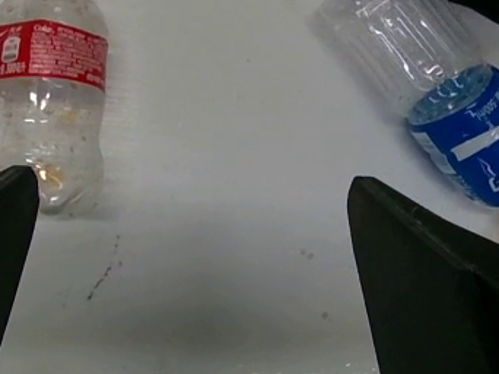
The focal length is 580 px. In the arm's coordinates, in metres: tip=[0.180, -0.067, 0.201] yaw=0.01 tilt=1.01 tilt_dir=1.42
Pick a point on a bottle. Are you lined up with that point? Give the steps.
Bottle: pixel (48, 48)
Going straight down, the gripper lands at: (121, 182)
Offset right in the image: about -0.041 m
Offset up in the image: about 0.064 m
Image right, in the arm's axes = (cos(yaw), sin(yaw)) = (cos(0.01), sin(0.01)) = (1.000, 0.010)
Image up, in the arm's axes = (-sin(yaw), cos(yaw)) = (-0.010, 1.000)
Move = offset right * image right + offset up * image up = -0.041 * (1.000, 0.010) + 0.064 * (-0.010, 1.000) = (-0.042, 0.064) m
Goal = tip + move = (0.180, -0.067) + (-0.042, 0.064) = (0.138, -0.003) m
Length of the move = sqrt((-0.042)^2 + 0.064^2) = 0.077 m
Lined up (within 0.02 m)? 0.077 >= 0.02, so no
